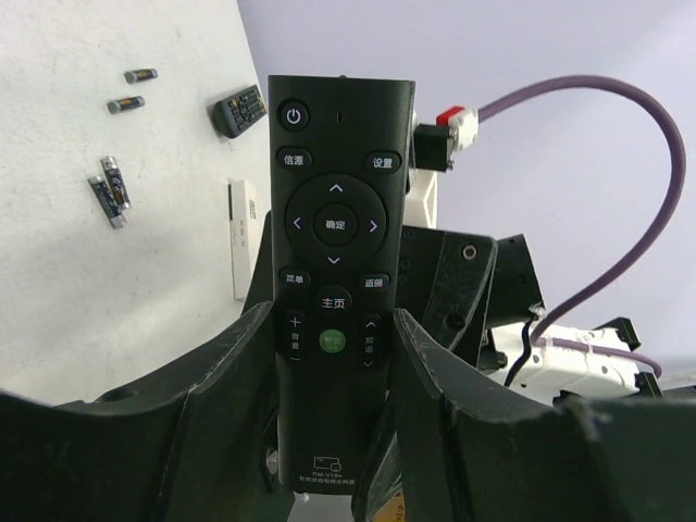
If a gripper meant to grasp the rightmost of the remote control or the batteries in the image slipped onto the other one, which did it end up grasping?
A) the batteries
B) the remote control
A)
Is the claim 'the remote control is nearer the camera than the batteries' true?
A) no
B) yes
B)
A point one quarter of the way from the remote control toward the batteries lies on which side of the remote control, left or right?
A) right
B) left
B)
